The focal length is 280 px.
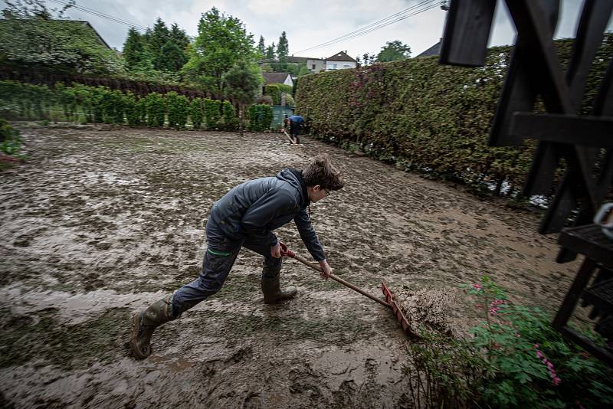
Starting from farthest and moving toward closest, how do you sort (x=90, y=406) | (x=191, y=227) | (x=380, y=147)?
(x=380, y=147) > (x=191, y=227) > (x=90, y=406)

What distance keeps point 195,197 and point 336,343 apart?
169 inches

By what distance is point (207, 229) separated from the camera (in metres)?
2.34

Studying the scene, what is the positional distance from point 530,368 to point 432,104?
7887 mm

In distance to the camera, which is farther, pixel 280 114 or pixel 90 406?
pixel 280 114

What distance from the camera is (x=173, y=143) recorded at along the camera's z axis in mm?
11031

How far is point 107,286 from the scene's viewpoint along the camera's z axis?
3.11 m

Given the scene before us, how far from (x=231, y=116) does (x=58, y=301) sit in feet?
47.7

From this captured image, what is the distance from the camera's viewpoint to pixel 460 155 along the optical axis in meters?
7.34

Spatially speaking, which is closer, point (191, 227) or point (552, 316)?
point (552, 316)

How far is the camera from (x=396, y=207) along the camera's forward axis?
6.14 m

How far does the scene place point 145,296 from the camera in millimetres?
2982

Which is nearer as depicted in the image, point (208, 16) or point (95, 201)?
point (95, 201)

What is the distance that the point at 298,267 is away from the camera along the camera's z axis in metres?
3.83

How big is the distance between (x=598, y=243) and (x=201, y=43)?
3729 centimetres

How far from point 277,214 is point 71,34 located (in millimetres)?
24943

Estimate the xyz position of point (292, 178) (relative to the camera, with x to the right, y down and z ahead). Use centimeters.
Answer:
(-12, -22, 228)

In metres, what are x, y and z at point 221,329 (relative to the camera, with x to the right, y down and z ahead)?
(-0.82, 1.20, 2.67)

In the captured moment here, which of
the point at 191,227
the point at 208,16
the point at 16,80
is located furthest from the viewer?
the point at 208,16

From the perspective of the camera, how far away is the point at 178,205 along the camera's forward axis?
5.32 m

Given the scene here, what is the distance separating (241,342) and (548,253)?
504 cm

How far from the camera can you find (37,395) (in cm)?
196

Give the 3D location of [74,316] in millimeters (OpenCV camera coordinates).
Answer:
(-2215, 1073, 2666)
